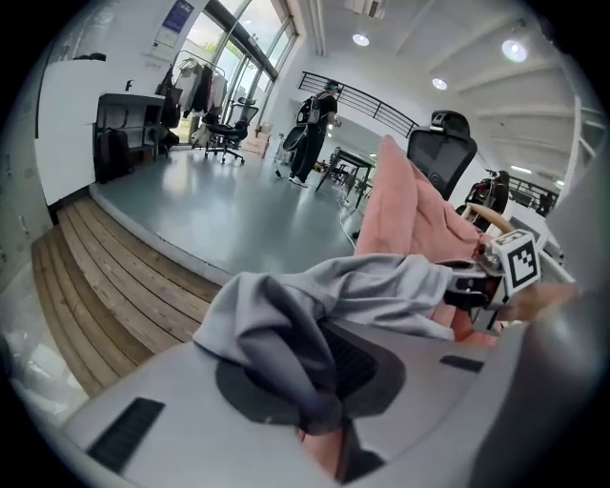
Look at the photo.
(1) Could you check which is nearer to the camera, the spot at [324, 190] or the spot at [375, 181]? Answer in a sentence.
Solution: The spot at [375, 181] is closer.
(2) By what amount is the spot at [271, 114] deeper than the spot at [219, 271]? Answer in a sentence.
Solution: It's 3.05 metres deeper.
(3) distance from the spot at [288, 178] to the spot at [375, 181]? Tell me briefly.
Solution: Close to 2.35 metres.
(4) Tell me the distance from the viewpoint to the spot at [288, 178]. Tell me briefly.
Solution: Around 2.31 metres.
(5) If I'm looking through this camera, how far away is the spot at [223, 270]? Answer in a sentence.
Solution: It's about 0.54 metres away.
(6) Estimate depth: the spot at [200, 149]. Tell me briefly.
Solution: 2.17 metres, roughly.
